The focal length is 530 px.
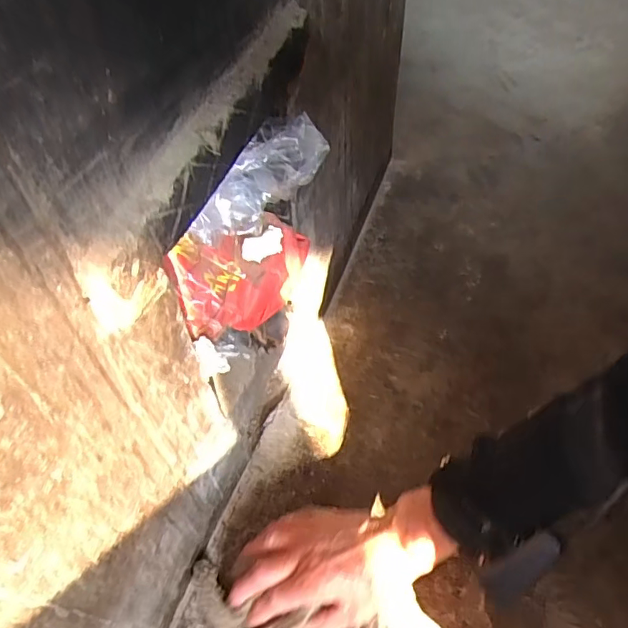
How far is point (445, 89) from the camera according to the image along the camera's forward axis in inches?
36.57

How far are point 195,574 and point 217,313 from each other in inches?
9.35

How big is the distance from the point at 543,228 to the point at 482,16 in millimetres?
591

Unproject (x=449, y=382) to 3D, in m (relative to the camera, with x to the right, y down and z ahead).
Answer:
(0.153, 0.077, 0.595)

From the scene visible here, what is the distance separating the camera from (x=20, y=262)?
191mm

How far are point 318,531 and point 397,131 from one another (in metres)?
0.638

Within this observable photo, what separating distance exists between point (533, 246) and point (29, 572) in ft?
2.194

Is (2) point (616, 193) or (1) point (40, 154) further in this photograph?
(2) point (616, 193)

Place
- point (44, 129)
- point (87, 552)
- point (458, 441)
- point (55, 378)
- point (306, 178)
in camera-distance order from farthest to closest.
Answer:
point (458, 441) → point (306, 178) → point (87, 552) → point (55, 378) → point (44, 129)

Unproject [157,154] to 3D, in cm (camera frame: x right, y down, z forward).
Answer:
(-7.4, -7.5, 24.9)

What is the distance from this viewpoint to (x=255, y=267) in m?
0.413

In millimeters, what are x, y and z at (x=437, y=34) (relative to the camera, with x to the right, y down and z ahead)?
(243, -550, 1037)

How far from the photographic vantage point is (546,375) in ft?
1.945

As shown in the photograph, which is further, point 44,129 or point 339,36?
point 339,36

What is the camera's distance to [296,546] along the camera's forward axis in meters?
0.445

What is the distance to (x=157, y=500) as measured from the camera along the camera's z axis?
357 millimetres

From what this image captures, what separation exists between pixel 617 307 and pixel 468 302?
0.597 ft

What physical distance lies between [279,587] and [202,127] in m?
0.357

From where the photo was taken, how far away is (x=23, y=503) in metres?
0.228

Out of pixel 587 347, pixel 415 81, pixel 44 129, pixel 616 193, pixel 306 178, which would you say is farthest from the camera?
pixel 415 81

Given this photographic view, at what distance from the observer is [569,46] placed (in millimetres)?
996

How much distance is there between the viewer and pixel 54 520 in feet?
0.829

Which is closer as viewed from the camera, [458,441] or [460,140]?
[458,441]
